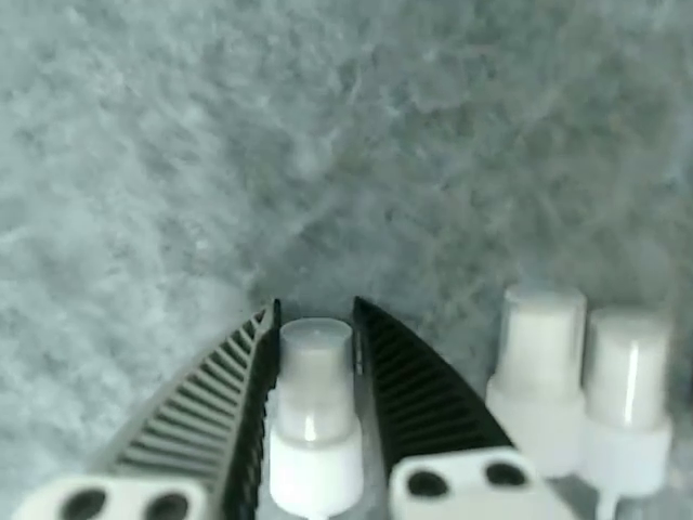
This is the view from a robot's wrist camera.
Checking: how far is the surface at 74,289 from my camera right now?
Answer:
~114 millimeters
Estimate how far from the lens the surface at 284,295 is.
Answer:
~114 millimeters
Estimate the distance between the camera and the surface at 48,269.
Answer:
~112 millimeters
At what distance from the camera does the surface at 116,119 appear?
Answer:
~102 millimeters
camera to the surface at 273,275 distance pls
Answer:
~112 millimeters
Say how far the surface at 284,295 is from the surface at 527,251.
Answer:
~57 millimeters
How far does the surface at 527,251 lie from the point of view of this shot?
Answer:
~111 millimeters
